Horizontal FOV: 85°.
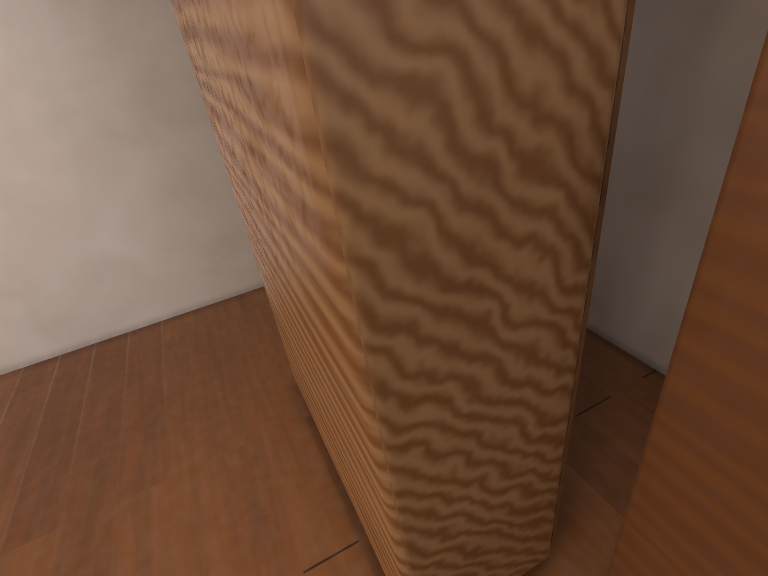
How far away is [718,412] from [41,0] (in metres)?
2.05

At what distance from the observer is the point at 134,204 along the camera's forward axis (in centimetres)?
173.7

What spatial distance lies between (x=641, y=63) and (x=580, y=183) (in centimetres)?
87.1

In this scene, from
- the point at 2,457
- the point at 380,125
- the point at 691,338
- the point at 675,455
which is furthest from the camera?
the point at 2,457

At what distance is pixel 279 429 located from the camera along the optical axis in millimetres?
1336

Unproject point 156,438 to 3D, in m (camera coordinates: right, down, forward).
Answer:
(-0.738, 0.488, 1.371)

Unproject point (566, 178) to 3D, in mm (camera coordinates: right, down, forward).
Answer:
(196, -117, 453)

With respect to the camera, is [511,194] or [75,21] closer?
[511,194]

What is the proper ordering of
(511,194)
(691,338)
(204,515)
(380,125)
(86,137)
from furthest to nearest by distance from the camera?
(86,137) → (204,515) → (691,338) → (511,194) → (380,125)

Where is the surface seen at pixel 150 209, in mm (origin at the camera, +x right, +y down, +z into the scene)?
(-978, -329, 1770)

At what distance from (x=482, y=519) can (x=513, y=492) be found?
68mm

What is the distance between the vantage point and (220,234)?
1941mm

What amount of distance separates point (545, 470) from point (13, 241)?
1.97 metres

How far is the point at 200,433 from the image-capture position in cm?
136.4

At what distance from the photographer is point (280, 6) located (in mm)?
281

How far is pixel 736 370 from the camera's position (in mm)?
449

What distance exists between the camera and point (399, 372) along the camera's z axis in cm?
46.6

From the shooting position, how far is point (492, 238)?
0.44m

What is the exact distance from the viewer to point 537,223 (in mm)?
463

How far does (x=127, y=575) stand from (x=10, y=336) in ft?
4.18

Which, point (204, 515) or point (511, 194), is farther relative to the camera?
point (204, 515)

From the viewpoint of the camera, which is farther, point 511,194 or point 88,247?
point 88,247

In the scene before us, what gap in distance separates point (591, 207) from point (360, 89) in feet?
1.04
